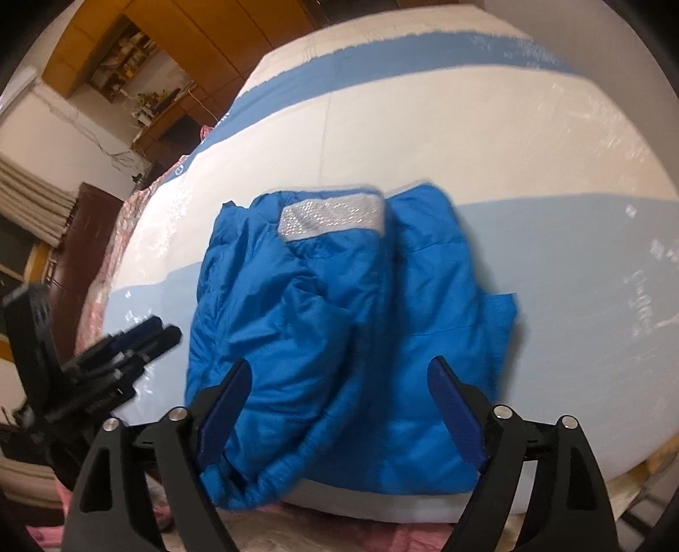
### Can you tell how far the surface at (148, 378) is from the camera in cm?
37.7 cm

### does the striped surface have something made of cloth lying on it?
yes, there's a piece of puffy fabric lying on it.

### How far does the surface at (342, 318) lie from the point of view of this shot in cm?
16.6 cm

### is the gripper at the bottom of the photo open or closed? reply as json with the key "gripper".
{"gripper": "open"}

### what depth is the bed at (530, 148) at
(in cm)
24.7 cm

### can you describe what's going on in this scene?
a folded, puffy bright blue garment with a silvery patch is lying on a blue and white striped surface, with black gripper jaws spread apart in front of it. another black gripper pokes in from the left. pink fabric shows around the edges of the surface, and there are wooden cabinets and a curtain in the background.

